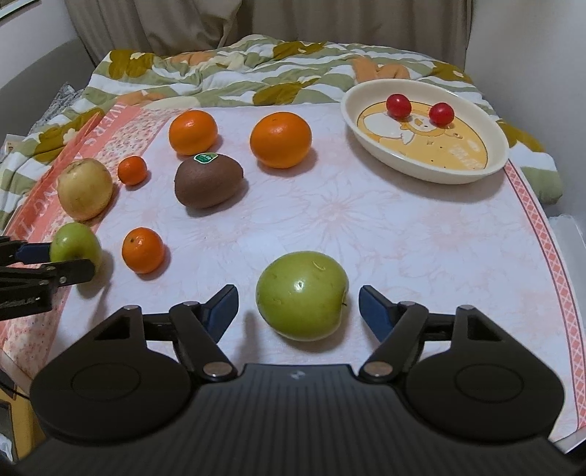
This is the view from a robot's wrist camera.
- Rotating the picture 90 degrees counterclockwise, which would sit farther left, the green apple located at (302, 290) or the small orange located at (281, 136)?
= the small orange
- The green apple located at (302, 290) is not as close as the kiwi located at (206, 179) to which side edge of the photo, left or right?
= left
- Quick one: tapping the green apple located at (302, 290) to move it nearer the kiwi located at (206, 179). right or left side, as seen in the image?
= right
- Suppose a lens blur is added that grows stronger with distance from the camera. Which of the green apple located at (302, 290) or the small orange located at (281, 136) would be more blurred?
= the small orange
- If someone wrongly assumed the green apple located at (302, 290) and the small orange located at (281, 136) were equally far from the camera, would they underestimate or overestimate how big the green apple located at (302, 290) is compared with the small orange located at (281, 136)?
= overestimate
